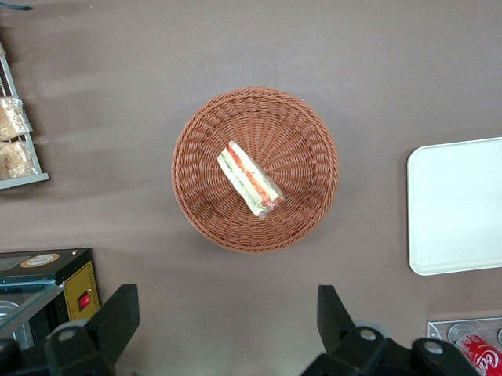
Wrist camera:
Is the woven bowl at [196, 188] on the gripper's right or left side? Left
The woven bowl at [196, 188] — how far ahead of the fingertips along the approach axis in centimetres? 41.4 cm
